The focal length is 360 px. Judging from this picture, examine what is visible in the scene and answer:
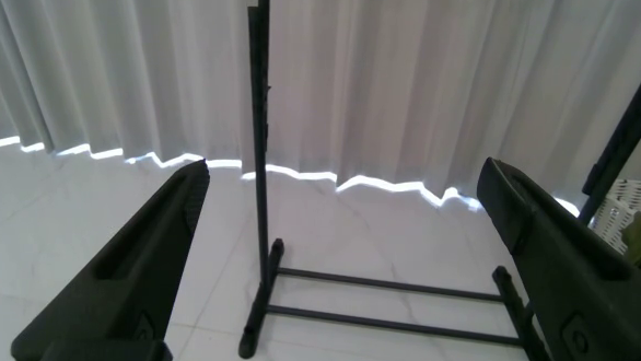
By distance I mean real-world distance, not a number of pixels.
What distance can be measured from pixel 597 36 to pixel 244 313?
4.618ft

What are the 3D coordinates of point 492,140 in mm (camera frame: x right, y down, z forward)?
(659, -152, 1346)

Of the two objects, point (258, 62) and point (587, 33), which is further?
point (587, 33)

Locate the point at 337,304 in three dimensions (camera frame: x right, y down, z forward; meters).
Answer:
(0.049, 0.348, 0.984)

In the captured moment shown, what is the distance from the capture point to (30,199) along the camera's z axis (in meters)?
1.27

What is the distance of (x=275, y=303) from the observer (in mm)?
971

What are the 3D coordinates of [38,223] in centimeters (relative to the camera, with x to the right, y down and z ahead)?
(-96.0, 14.8, 117.6)

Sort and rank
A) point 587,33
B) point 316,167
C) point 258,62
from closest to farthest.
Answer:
point 258,62, point 587,33, point 316,167

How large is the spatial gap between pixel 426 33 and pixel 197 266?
1081 millimetres

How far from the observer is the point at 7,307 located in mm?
902

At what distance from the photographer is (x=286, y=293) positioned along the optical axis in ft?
3.29

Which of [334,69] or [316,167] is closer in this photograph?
[334,69]

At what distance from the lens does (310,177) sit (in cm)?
153.7

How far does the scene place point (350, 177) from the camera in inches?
59.89

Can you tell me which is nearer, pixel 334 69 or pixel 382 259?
pixel 382 259

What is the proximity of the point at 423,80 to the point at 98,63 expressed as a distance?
50.32 inches

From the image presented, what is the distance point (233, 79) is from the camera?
136.3 centimetres

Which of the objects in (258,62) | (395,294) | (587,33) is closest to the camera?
(258,62)

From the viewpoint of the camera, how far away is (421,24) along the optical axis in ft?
3.95

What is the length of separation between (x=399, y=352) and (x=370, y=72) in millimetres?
942

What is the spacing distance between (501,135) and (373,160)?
0.50 metres

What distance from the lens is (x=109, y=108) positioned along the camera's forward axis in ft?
4.89

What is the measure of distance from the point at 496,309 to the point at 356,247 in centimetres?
44.7
